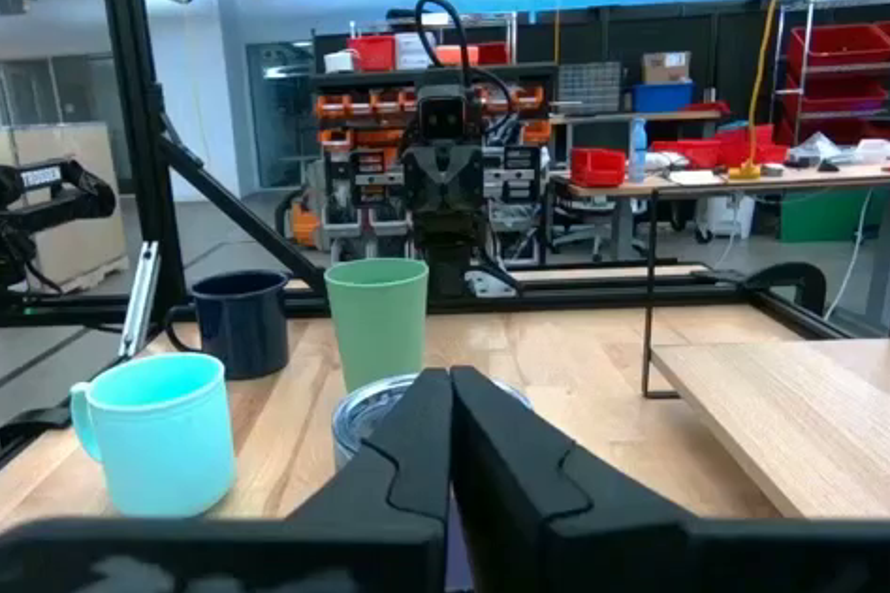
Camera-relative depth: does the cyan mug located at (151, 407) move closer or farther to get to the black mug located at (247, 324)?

farther

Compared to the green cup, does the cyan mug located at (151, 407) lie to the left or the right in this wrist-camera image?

left

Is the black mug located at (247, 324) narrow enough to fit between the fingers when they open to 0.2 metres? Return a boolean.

true

